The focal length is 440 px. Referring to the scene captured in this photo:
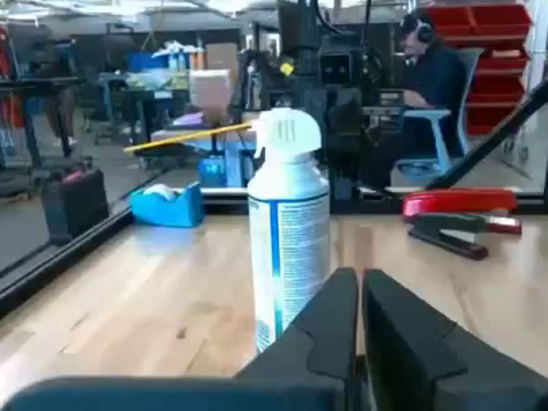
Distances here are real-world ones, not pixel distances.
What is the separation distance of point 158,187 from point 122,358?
384 mm

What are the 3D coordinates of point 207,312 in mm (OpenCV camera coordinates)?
(-70, 116, 480)

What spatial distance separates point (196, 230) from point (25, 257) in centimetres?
221.6

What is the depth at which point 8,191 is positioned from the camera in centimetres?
357.5

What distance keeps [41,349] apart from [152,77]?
4.19m

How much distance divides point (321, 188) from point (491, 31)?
435.9cm

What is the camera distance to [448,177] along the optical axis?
0.71m

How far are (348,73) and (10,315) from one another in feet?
1.59

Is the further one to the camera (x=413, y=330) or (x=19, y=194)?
(x=19, y=194)

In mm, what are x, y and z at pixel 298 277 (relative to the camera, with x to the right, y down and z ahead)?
(18, 53, 318)

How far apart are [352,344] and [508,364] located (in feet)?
0.07

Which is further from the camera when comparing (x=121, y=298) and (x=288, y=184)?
(x=121, y=298)

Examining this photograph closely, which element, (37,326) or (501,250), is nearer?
(37,326)

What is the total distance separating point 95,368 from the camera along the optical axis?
403mm

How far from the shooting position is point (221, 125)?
224.3 centimetres

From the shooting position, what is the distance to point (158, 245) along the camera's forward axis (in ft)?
2.20

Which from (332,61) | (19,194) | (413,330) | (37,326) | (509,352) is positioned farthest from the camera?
(19,194)

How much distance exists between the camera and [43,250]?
264.3 centimetres

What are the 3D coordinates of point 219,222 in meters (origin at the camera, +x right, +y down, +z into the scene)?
(-0.089, 0.029, 0.756)

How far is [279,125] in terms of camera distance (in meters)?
0.30

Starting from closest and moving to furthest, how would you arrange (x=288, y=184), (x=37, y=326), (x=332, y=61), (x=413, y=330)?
(x=413, y=330)
(x=288, y=184)
(x=37, y=326)
(x=332, y=61)

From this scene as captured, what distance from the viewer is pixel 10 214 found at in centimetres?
329.9

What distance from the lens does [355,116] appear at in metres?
0.56
